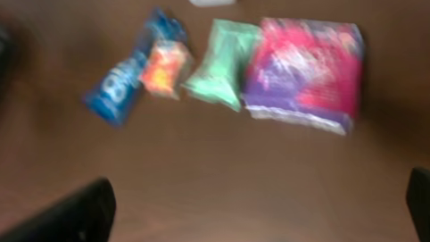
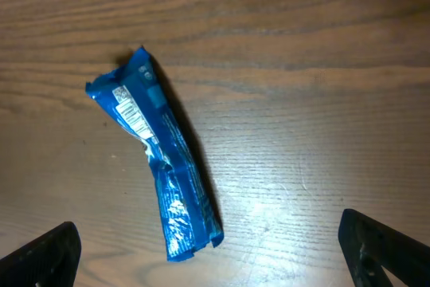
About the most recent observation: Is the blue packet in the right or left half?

left

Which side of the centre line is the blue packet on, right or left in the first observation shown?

left

